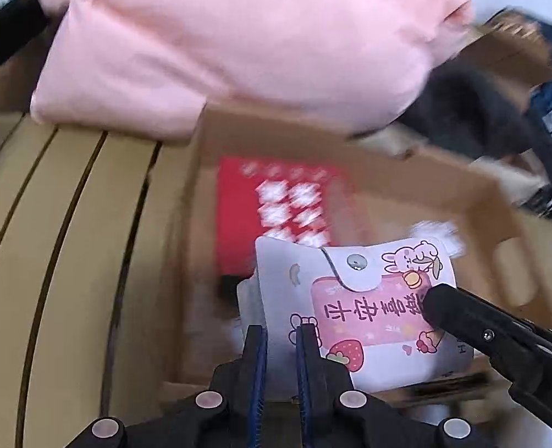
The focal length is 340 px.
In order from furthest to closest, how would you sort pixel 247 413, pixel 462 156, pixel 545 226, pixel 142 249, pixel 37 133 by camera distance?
pixel 545 226 → pixel 462 156 → pixel 37 133 → pixel 142 249 → pixel 247 413

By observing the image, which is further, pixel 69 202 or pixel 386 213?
pixel 386 213

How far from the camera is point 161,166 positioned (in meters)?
0.284

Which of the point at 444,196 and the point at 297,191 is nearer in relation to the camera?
the point at 297,191

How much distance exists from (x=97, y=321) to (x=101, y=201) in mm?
101

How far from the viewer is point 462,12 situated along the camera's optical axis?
0.319m

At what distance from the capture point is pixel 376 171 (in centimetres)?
30.1

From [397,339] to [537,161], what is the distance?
61.0 centimetres

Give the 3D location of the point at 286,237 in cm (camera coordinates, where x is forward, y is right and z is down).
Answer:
(22.5, 0.7, 0.9)

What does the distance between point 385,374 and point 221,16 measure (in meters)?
0.251

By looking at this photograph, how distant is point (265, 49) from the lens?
0.237 m

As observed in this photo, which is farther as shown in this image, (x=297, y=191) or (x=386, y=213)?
(x=386, y=213)

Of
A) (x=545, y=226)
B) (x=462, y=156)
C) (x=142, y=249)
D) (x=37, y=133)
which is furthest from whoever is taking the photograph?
(x=545, y=226)

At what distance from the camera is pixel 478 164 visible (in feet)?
1.327

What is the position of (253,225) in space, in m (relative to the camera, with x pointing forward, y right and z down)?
(0.223, -0.015, 0.001)

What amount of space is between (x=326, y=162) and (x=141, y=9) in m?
0.201

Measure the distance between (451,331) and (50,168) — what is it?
32.0 cm

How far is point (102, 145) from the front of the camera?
0.284 meters

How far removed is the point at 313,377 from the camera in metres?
0.080

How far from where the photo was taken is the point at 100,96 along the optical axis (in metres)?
0.241

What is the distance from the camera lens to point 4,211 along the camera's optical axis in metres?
0.215

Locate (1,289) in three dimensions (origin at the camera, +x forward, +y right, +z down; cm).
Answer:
(18.0, -19.7, 4.2)

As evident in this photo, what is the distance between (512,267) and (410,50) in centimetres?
23.5
